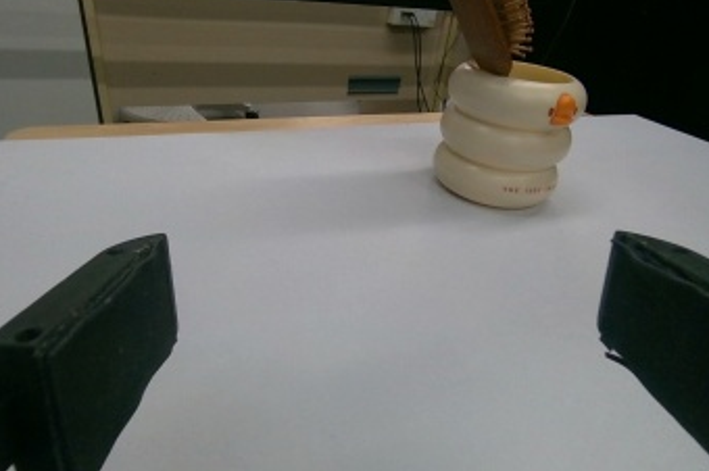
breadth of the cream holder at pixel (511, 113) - 9.6 cm.
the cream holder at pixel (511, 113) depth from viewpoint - 31.6 cm.
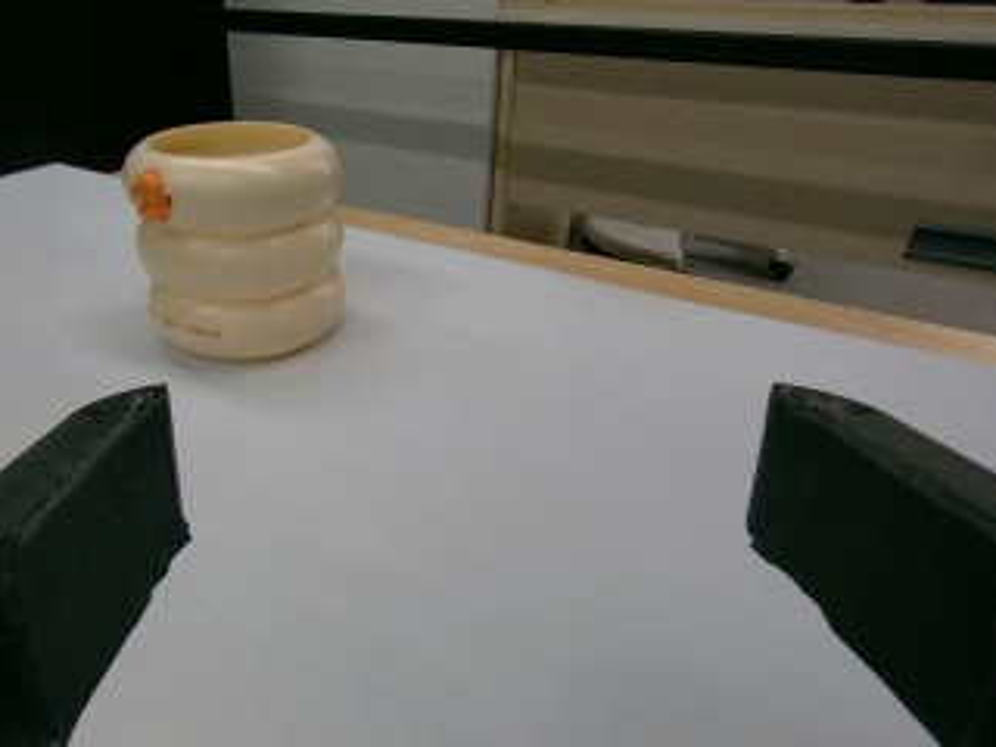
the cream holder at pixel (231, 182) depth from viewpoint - 28.8 cm.
